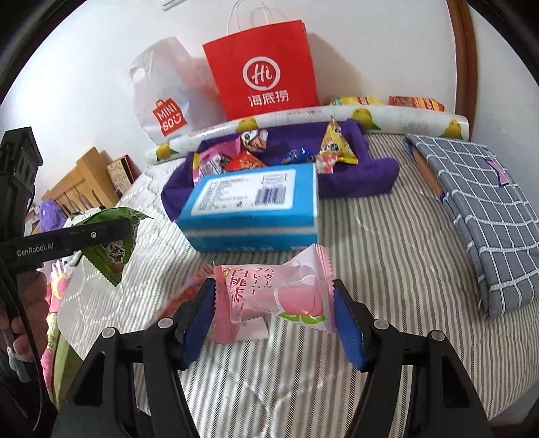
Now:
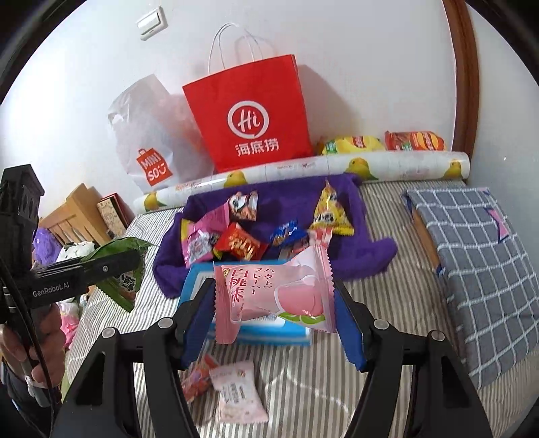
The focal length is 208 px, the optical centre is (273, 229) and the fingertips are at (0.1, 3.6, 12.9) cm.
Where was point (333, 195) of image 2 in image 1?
[337, 128]
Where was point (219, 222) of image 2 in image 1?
[230, 151]
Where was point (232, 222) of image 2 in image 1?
[243, 151]
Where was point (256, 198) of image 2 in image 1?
[266, 133]
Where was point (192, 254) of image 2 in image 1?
[202, 176]
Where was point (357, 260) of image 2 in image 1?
[361, 172]
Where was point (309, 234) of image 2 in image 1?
[316, 157]
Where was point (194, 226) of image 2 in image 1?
[206, 151]
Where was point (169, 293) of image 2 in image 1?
[174, 216]
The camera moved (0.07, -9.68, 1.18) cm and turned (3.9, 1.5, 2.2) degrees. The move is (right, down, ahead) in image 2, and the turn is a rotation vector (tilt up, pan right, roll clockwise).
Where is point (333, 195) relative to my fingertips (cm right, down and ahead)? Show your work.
Same point in image 1: (337, 128)
Lens distortion: too large to triangulate
Depth ≈ 30.6 cm
Right of the camera ≈ 9.1 cm
Down from the camera ≈ -5.2 cm
From the fingertips = (right, down, depth) - fingertips = (9.1, -5.2, 30.6) - (0.1, 3.6, 12.9) = (9.0, -8.8, 17.7) cm
Between the fingers? no
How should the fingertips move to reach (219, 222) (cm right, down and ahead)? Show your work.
Same point in image 1: (230, 151)
Lens distortion: too large to triangulate
Depth ≈ 33.0 cm
Right of the camera ≈ -8.8 cm
Down from the camera ≈ -1.0 cm
From the fingertips = (right, down, depth) - fingertips = (-8.8, -1.0, 33.0) - (0.1, 3.6, 12.9) = (-8.9, -4.6, 20.1) cm
Between the fingers? no
